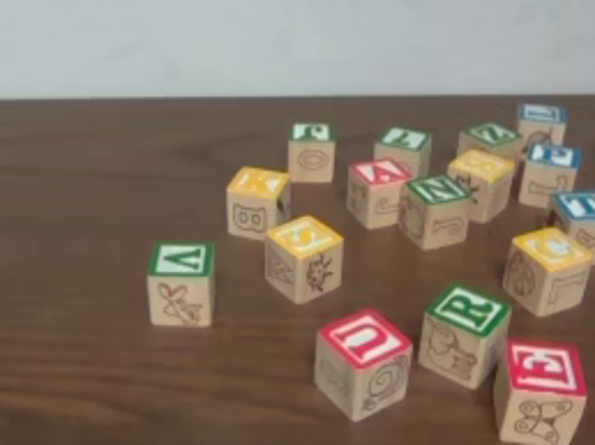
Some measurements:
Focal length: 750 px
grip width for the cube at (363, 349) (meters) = 0.045
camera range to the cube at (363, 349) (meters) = 0.312
